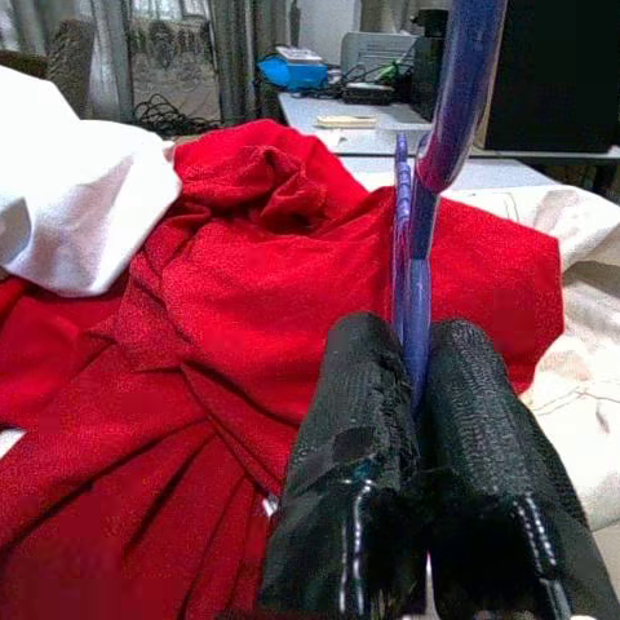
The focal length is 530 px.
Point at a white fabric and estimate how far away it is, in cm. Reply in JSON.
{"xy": [61, 193], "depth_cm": 25.4}
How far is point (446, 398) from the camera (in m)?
0.072
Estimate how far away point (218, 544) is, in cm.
22.4
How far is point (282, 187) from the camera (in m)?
0.329
